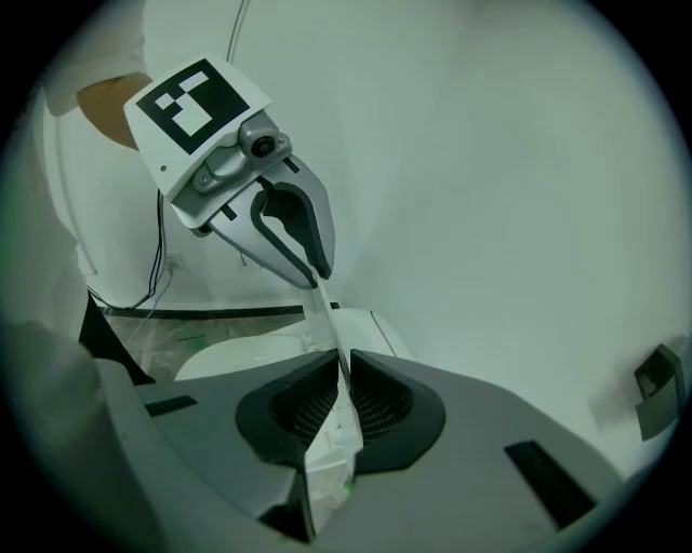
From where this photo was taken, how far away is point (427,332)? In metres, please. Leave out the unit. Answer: 0.555
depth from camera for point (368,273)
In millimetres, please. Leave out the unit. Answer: 844
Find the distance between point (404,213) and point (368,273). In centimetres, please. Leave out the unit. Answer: 35.1
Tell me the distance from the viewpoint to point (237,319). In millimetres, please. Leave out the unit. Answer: 812
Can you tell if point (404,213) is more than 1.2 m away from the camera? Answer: nope
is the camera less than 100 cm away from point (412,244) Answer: yep
